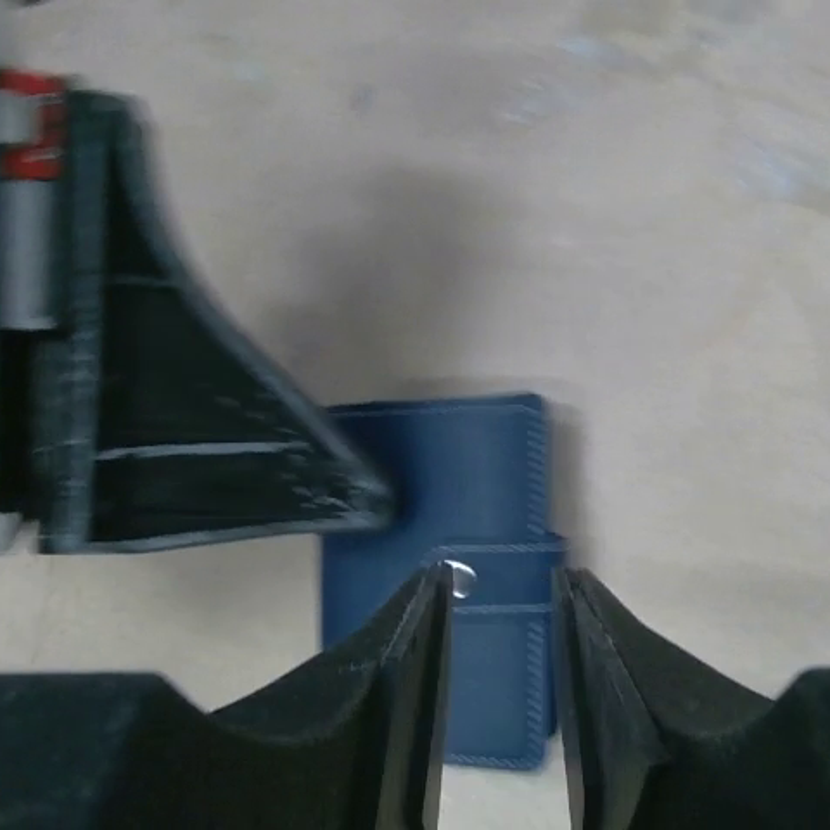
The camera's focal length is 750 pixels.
Are the gripper and the card holder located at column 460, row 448 aligned to within 20 millimetres?
Answer:
No.
Compute the distance along the gripper's forward axis from the finger tips to the card holder. Answer in mm.
Answer:
62
